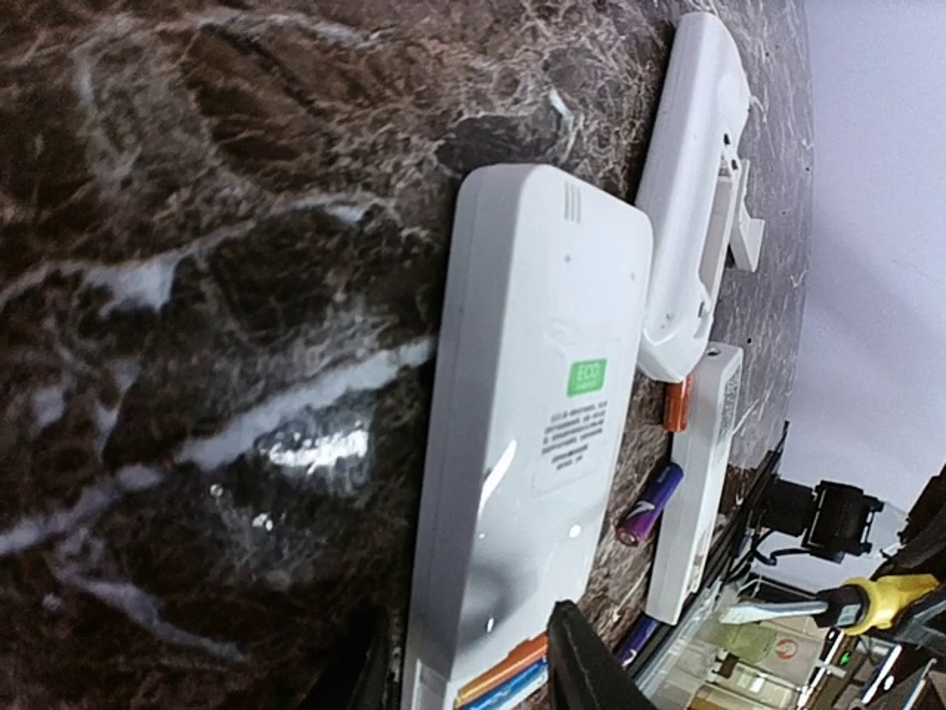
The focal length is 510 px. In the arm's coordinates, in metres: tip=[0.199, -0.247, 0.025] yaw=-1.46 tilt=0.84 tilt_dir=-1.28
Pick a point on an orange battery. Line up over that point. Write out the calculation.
Orange battery: at (677, 410)
Where the gripper would land: (472, 625)
Gap right in the image ≈ 0.124 m
Gap up in the image ≈ 0.005 m
Image right, in the arm's axes = (cos(yaw), sin(yaw)) = (cos(-1.46), sin(-1.46)) = (0.111, -0.994)
Image up, in the arm's axes = (-sin(yaw), cos(yaw)) = (0.994, 0.111)
Move = gap right * image right + gap up * image up = 0.124 * (0.111, -0.994) + 0.005 * (0.994, 0.111) = (0.019, -0.123) m
Target = tip + move = (0.199, -0.247) + (0.019, -0.123) = (0.218, -0.370) m
Distance to move = sqrt(0.019^2 + (-0.123)^2) = 0.124 m
Lined up to begin with (within 0.02 m)? 0.124 >= 0.02, so no
